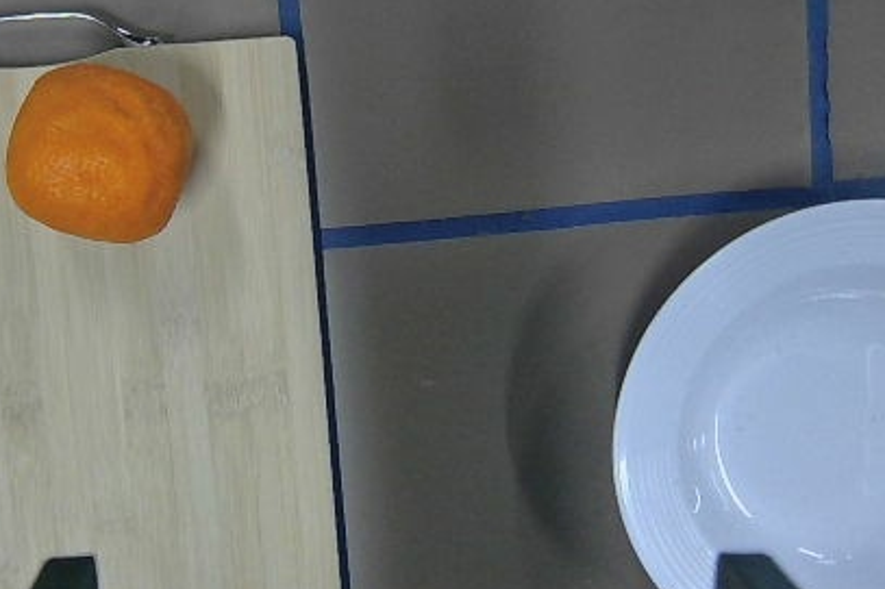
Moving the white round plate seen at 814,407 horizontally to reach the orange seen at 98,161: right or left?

Left

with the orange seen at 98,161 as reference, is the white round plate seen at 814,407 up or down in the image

Down

